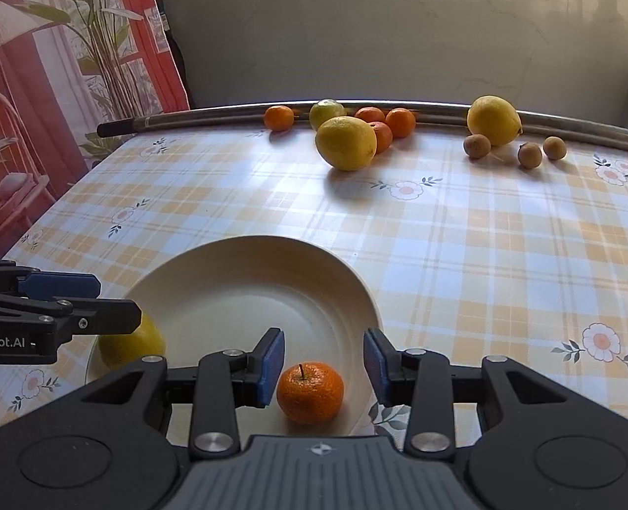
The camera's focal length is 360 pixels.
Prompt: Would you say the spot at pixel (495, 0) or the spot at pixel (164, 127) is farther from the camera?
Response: The spot at pixel (495, 0)

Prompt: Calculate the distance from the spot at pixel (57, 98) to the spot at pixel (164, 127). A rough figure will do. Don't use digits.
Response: Thirty-nine centimetres

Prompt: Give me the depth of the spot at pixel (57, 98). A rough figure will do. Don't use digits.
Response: Sixty-five centimetres

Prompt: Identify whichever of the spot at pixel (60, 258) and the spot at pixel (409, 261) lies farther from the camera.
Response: The spot at pixel (60, 258)

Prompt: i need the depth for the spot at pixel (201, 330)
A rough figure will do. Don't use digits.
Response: Twenty-four centimetres

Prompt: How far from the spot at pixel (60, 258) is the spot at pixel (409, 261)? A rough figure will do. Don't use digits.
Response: Thirty-six centimetres

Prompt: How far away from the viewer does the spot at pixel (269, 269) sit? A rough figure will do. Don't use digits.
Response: Twenty-seven centimetres

